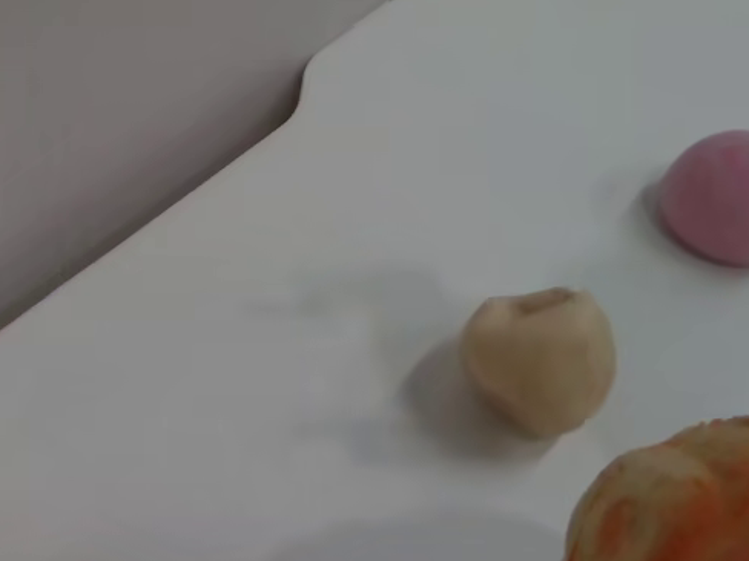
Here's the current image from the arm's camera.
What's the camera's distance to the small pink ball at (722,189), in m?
About 0.416 m
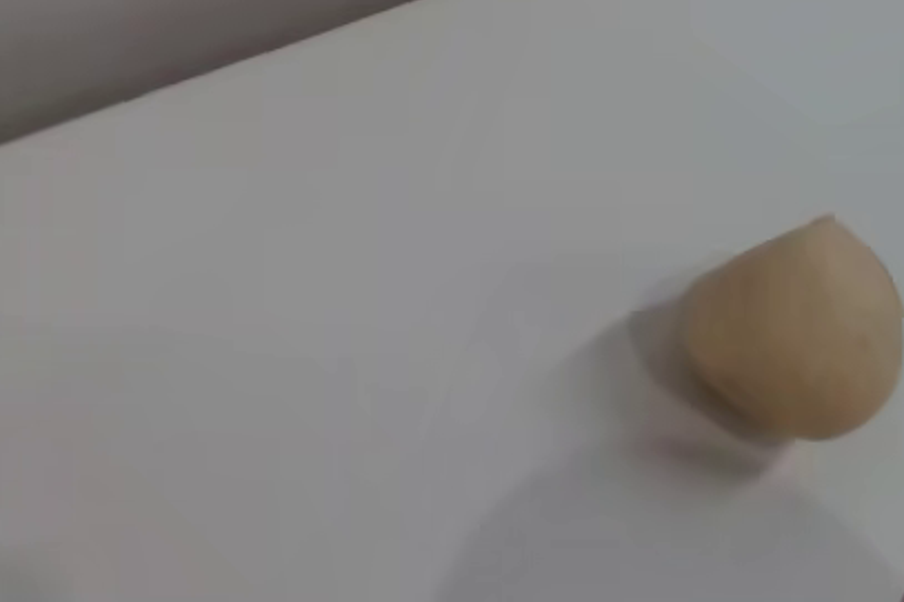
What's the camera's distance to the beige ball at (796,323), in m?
About 0.327 m
